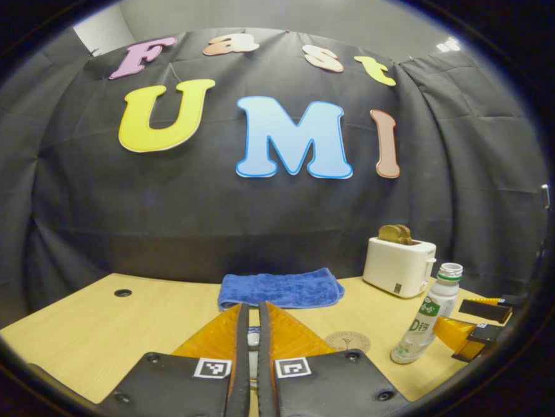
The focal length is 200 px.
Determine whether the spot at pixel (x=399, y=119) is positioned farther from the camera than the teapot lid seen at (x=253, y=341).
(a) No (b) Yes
(b)
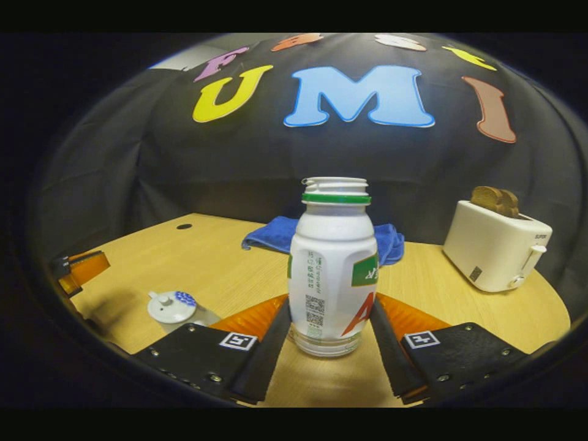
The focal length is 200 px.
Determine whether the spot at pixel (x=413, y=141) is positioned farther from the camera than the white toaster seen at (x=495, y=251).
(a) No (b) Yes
(b)
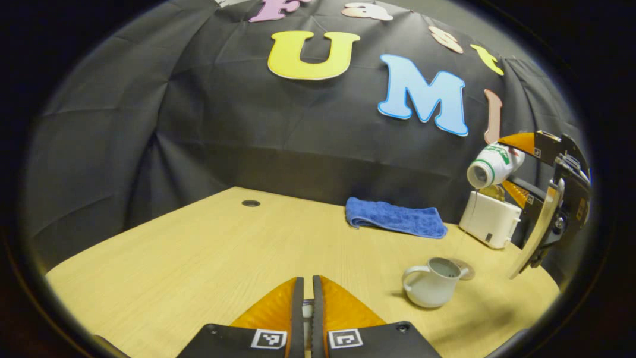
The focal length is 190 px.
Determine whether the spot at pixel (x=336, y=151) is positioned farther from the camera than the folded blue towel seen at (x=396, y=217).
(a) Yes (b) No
(a)
